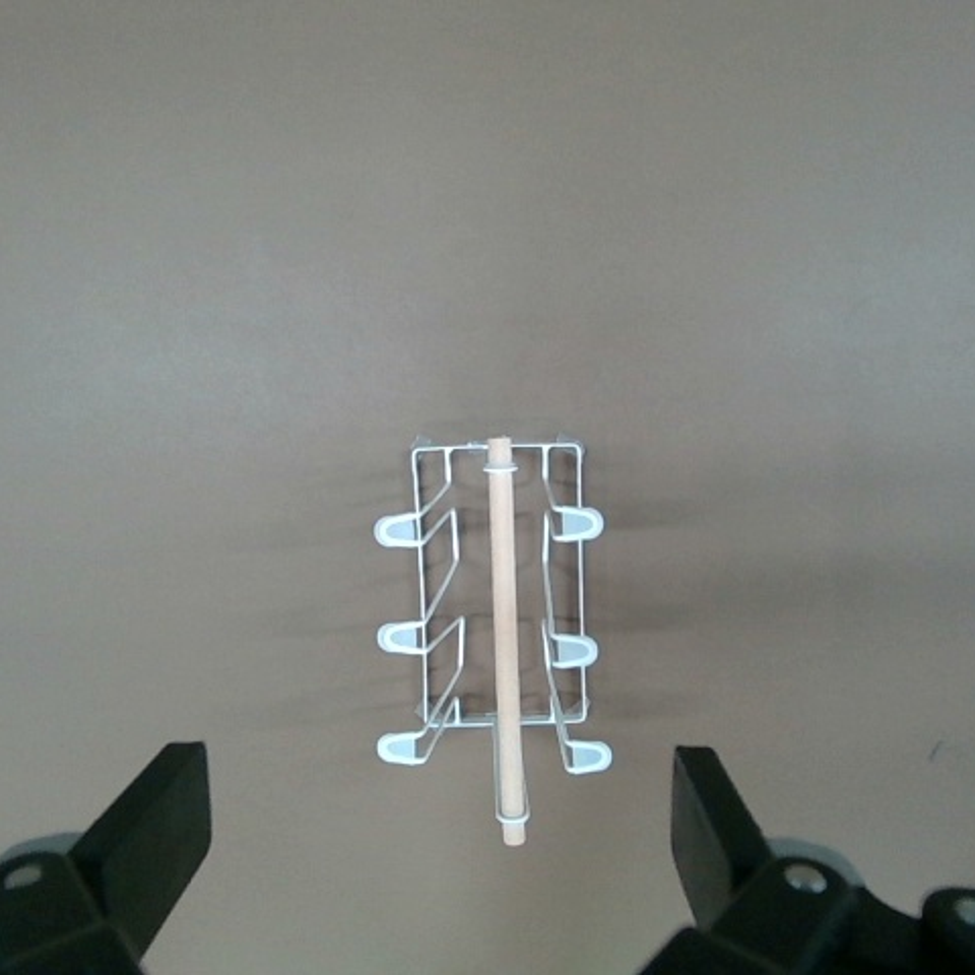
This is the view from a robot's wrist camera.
the wooden rod lateral side vs the fingertips: right
Image up/down needed from the gripper's centerline for the wooden rod: up
the wooden rod z distance from camera: 45.2 cm
